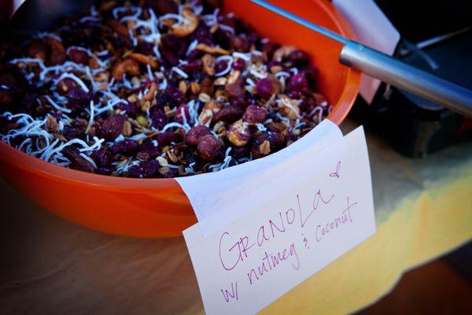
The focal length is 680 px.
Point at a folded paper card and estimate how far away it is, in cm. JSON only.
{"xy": [252, 179], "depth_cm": 36.5}
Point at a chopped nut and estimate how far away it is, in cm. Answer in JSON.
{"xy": [211, 49], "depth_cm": 49.7}
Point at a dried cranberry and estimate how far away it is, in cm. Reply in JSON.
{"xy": [144, 169], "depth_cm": 39.7}
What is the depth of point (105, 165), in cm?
40.7
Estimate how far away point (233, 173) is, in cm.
36.4
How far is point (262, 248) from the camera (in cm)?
38.2
